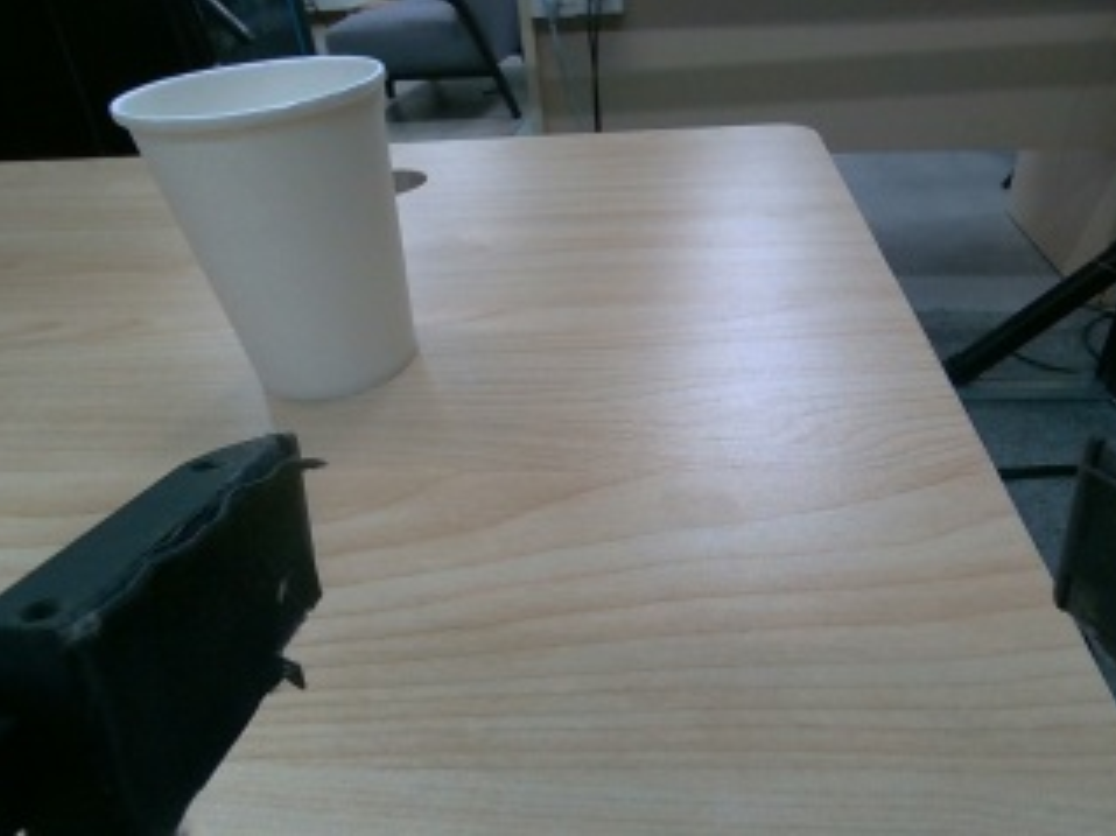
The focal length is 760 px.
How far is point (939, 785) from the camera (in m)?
0.13
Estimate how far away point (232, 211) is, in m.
0.20
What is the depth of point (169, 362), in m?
0.27
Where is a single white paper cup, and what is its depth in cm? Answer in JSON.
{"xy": [285, 225], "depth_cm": 20.7}
